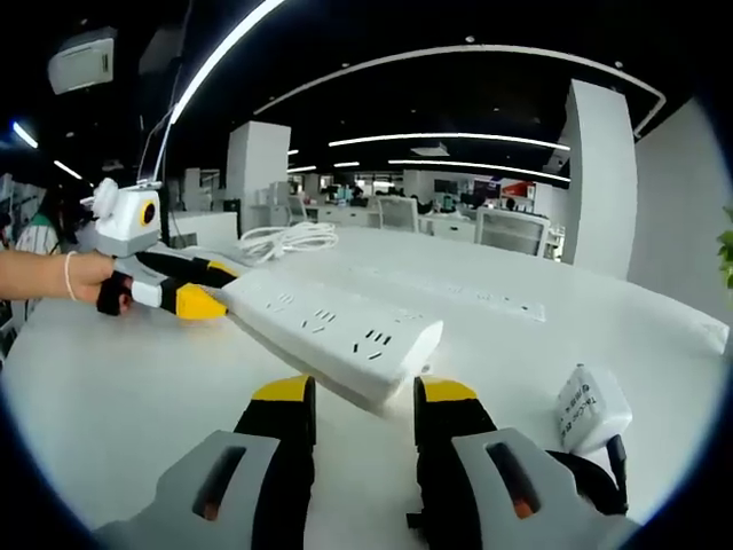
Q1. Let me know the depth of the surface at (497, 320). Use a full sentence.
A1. The surface at (497, 320) appears at a camera distance of 25.0 centimeters.

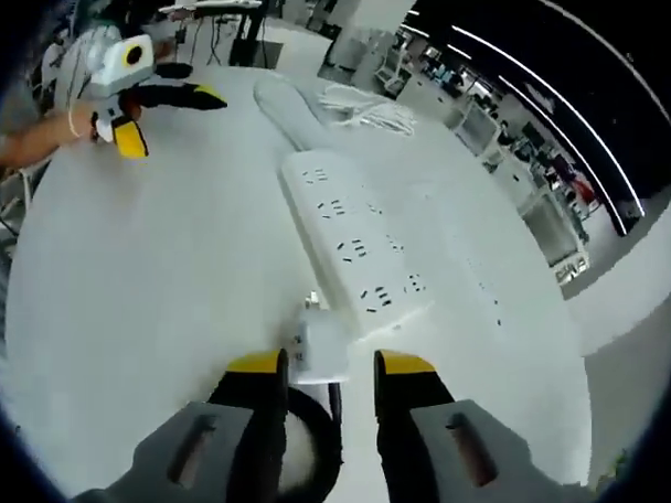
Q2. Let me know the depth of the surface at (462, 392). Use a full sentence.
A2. The surface at (462, 392) appears at a camera distance of 19.4 centimeters.

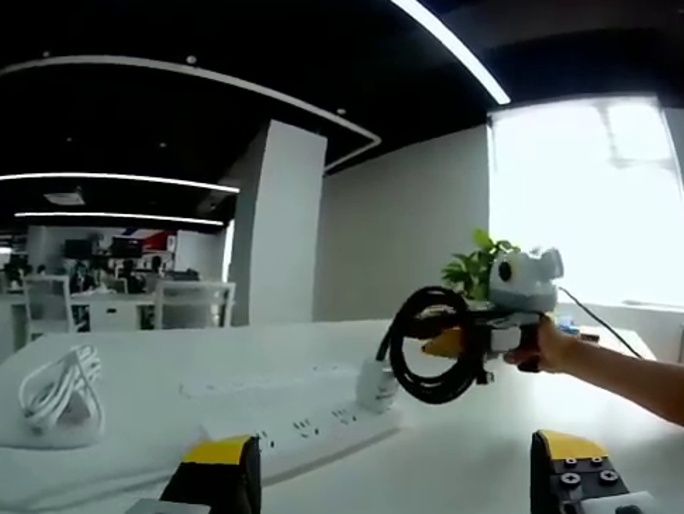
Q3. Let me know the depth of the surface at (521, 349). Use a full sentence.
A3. The surface at (521, 349) appears at a camera distance of 28.8 centimeters.

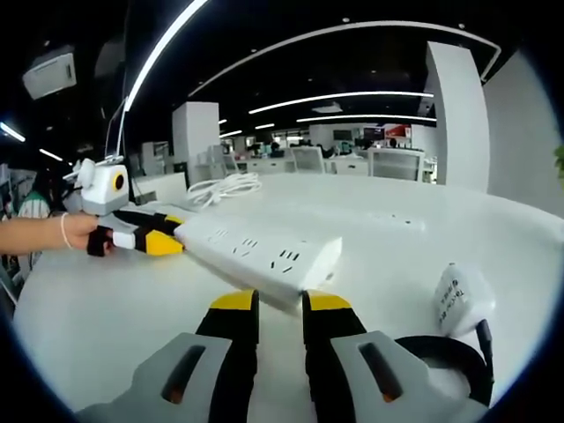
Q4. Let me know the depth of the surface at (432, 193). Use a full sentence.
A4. The surface at (432, 193) appears at a camera distance of 49.7 centimeters.

